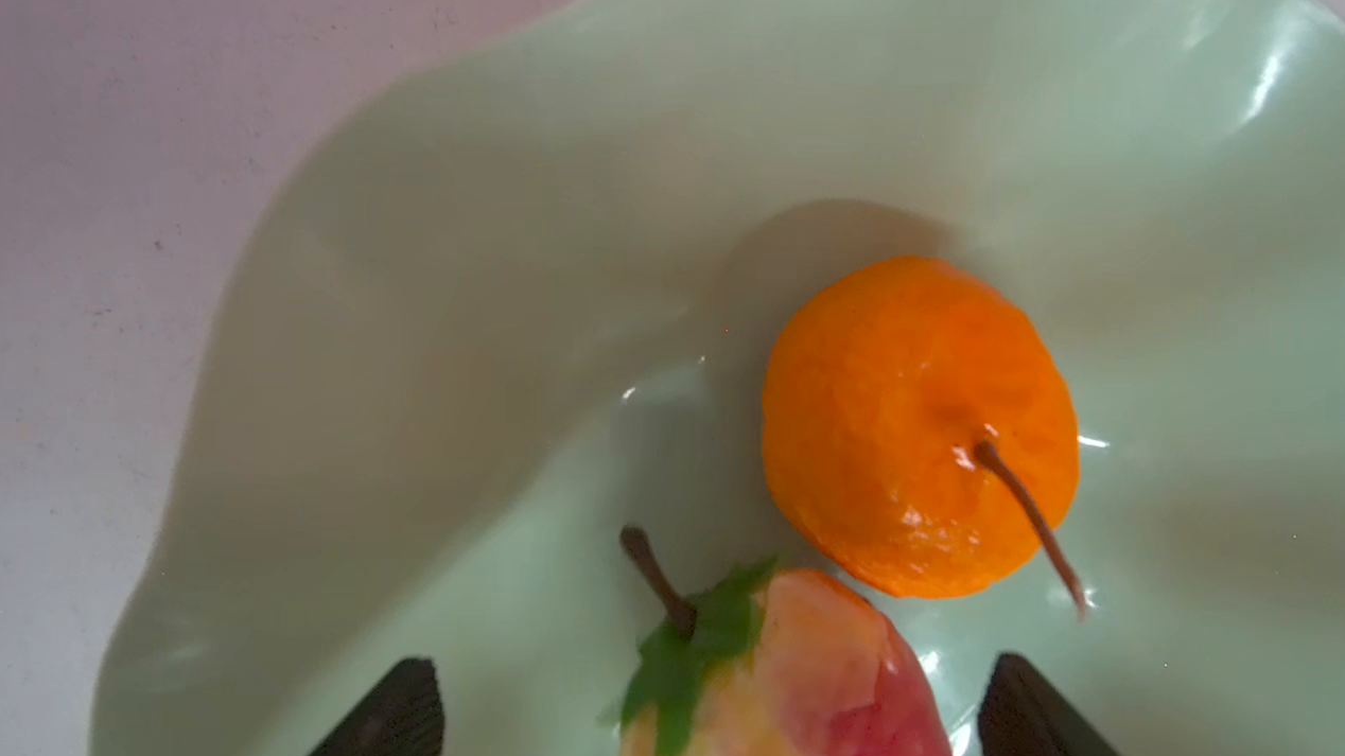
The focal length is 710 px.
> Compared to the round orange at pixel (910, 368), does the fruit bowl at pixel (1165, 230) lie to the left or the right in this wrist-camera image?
Right.
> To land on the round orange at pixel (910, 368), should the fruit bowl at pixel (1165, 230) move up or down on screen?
Down.
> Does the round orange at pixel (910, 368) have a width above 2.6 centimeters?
Yes.
